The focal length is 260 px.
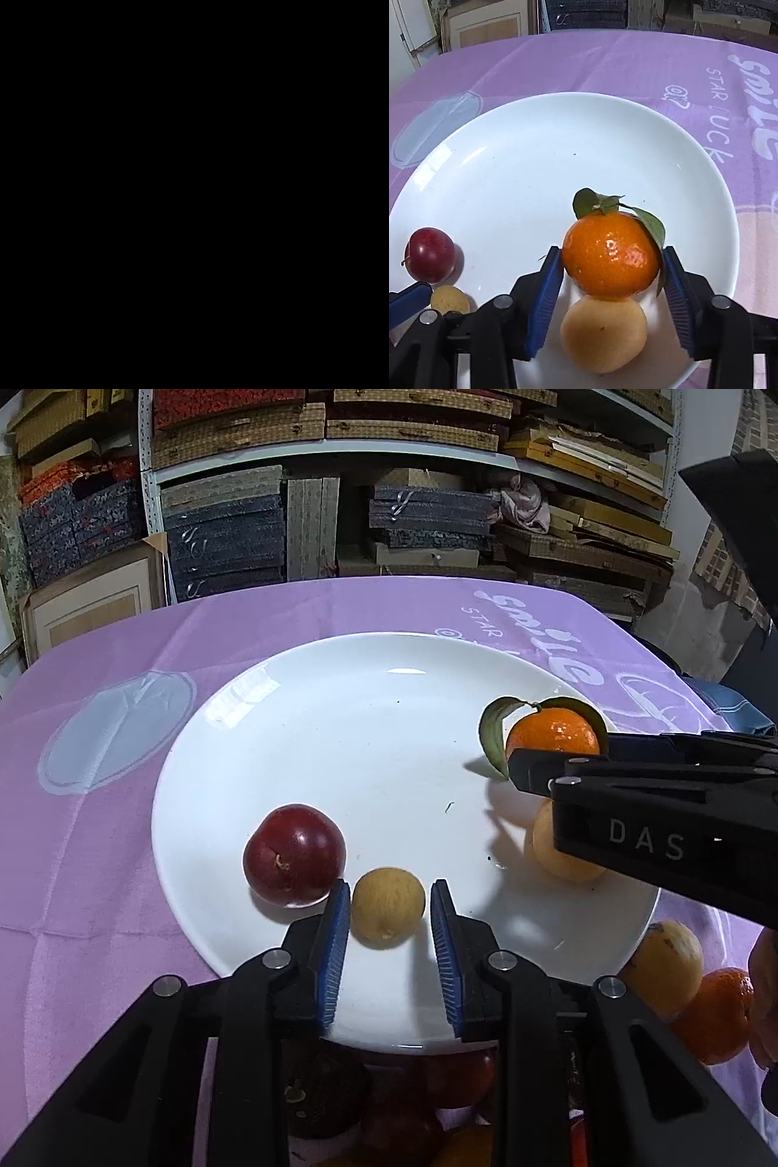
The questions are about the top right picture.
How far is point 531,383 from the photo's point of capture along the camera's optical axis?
0.387 feet

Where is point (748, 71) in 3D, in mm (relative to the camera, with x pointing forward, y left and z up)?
(293, -241, 185)

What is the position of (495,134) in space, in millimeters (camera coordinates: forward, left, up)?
(229, 84, 55)

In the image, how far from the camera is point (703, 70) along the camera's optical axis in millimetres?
300

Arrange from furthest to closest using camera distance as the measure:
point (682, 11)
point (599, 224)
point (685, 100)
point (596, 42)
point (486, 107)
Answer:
point (682, 11) > point (596, 42) > point (486, 107) > point (685, 100) > point (599, 224)

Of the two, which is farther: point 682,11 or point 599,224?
point 682,11

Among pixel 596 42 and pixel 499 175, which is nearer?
pixel 499 175

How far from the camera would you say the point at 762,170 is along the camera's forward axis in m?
0.189

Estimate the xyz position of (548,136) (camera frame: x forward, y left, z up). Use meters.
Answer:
(0.228, 0.032, 0.051)

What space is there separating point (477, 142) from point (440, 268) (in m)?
0.124

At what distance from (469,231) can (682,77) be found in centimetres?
30.1

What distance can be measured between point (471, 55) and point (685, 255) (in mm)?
568

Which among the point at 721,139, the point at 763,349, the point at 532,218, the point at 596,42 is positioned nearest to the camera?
the point at 763,349

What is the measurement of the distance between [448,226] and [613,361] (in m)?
0.166

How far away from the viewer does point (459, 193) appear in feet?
0.697

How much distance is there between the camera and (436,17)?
3.449 ft

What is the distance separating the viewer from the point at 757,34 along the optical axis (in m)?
0.740

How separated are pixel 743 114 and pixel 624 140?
15.3cm

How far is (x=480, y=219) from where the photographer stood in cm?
19.5

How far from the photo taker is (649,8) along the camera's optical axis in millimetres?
892

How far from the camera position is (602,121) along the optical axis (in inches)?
8.45

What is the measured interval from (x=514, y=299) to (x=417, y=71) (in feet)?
2.310
